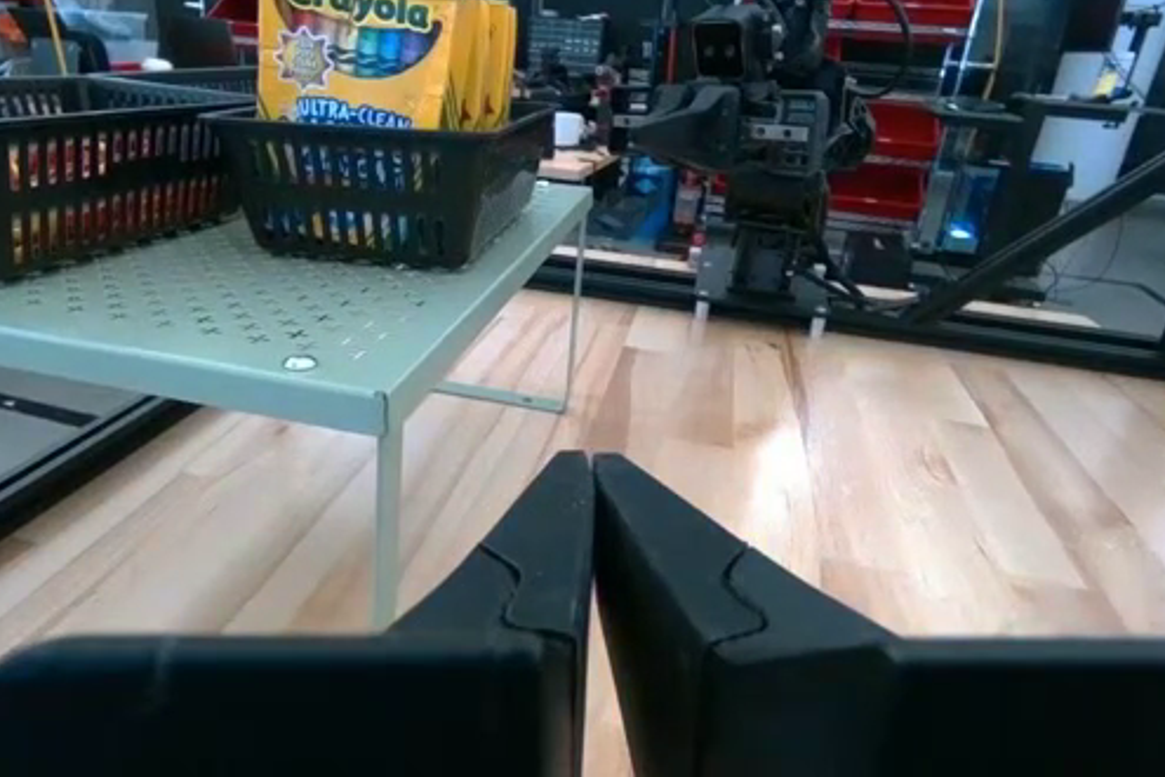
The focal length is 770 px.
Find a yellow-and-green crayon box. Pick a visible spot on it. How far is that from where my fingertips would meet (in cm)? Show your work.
Where the fingertips would meet: pixel (594, 493), depth ~ 11.0 cm
Yellow-and-green crayon box: pixel (358, 31), depth ~ 26.1 cm
Ahead = object depth - fingertip depth = 26.1 - 11.0 = 15.1 cm
Right of the fingertips ~ -6.7 cm
Down from the fingertips ~ -13.2 cm
Straight-line distance = sqrt(ahead**2 + right**2 + down**2) = sqrt(15.1**2 + (-6.7)**2 + (-13.2)**2) = 21.1 cm
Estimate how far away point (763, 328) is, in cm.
71.4
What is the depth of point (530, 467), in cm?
45.8
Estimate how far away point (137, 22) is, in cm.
250.5
